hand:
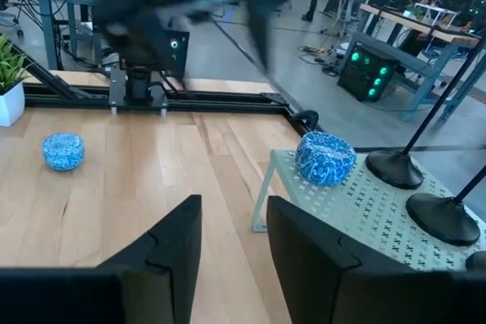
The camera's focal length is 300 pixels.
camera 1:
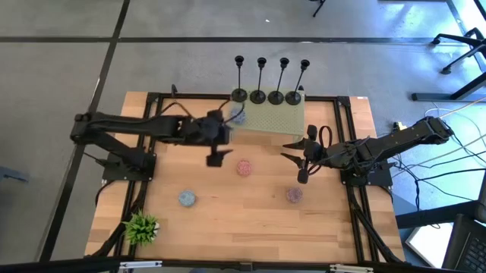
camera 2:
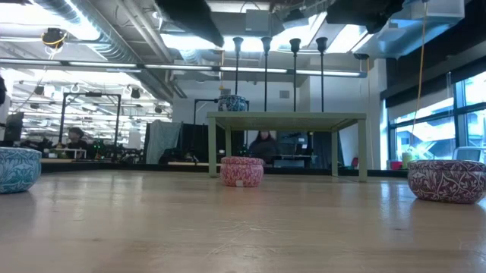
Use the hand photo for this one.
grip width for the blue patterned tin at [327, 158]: 0.06m
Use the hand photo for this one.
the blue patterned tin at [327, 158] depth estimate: 0.31m
